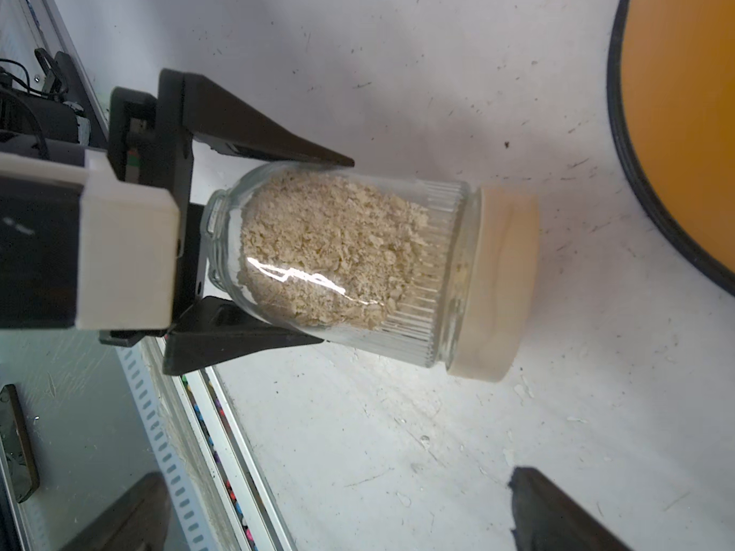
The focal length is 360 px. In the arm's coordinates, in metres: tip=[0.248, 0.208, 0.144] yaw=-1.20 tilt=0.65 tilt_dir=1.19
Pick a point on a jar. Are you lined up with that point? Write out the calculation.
Jar: pixel (437, 288)
Spot straight below the gripper: (450, 371)
Error right in the picture ≈ 0.012 m (as if seen from straight overhead; perspective puts the point's pixel left of the landing spot)
Error up in the picture ≈ 0.048 m
Picture right, in the arm's axes = (cos(yaw), sin(yaw)) = (cos(-1.20), sin(-1.20)) = (0.362, -0.932)
Picture up, in the arm's axes = (-sin(yaw), cos(yaw)) = (0.932, 0.362)
Move = error right × picture right + error up × picture up = 0.012 × (0.362, -0.932) + 0.048 × (0.932, 0.362) = (0.049, 0.006) m
Target = tip + move = (0.248, 0.208) + (0.049, 0.006) = (0.297, 0.214) m
Distance to move = √(0.049² + 0.006²) = 0.049 m
Lined up (within 0.02 m)? 0.049 ≥ 0.02, so no
